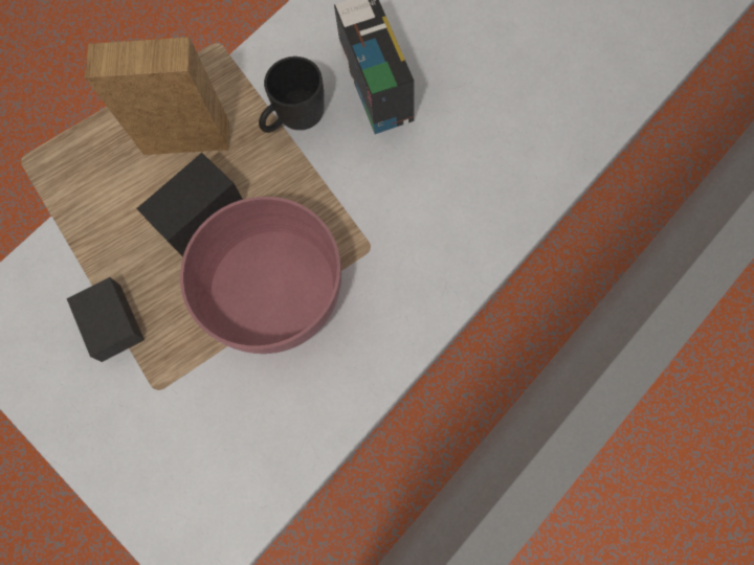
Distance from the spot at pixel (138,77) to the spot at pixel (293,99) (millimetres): 252
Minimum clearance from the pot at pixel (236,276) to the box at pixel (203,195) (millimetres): 23
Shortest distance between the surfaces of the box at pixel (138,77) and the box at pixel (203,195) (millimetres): 38
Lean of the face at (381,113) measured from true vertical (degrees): 0
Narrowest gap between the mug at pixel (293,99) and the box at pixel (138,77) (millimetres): 54
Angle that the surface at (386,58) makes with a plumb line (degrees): 90
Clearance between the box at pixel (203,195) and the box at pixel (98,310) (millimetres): 87
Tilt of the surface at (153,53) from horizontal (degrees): 0
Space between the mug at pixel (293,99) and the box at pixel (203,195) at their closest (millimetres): 86
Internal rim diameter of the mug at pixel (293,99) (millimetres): 74
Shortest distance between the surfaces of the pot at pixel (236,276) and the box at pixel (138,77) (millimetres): 127
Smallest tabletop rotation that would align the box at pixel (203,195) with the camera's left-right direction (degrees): 45
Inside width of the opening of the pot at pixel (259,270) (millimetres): 194
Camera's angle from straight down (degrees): 18
